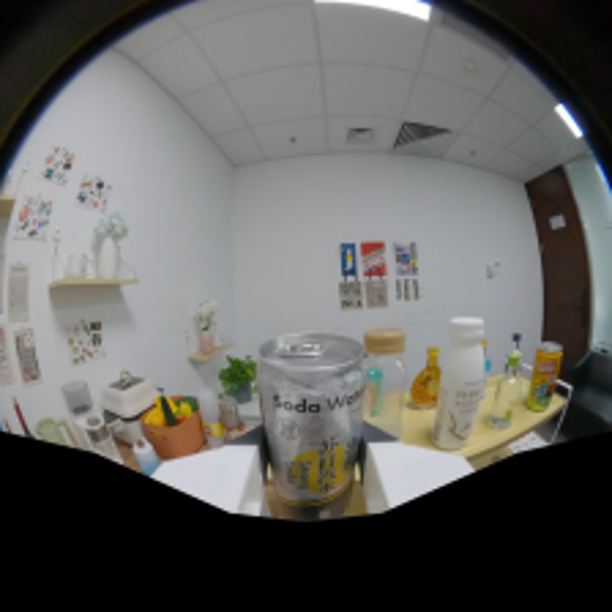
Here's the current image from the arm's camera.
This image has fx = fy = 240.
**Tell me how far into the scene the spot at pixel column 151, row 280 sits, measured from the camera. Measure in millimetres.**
998 millimetres.

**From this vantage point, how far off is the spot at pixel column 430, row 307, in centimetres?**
193.0 centimetres.

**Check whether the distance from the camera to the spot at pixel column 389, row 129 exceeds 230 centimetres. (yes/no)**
No.

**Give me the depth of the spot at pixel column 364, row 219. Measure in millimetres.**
1940 millimetres.

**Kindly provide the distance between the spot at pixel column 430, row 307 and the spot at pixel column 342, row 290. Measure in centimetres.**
81.1 centimetres.

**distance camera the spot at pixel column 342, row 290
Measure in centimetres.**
199.9 centimetres.

